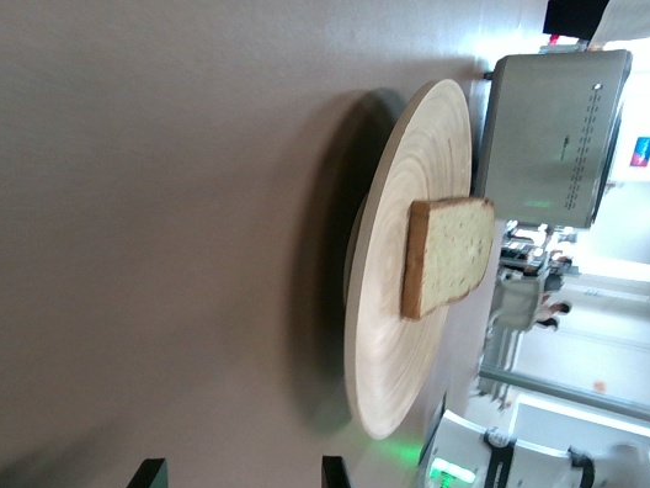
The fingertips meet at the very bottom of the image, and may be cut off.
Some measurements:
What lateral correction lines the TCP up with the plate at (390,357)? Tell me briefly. About 0.113 metres right.
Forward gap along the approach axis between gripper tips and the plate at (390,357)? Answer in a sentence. The plate at (390,357) is 0.263 metres ahead.
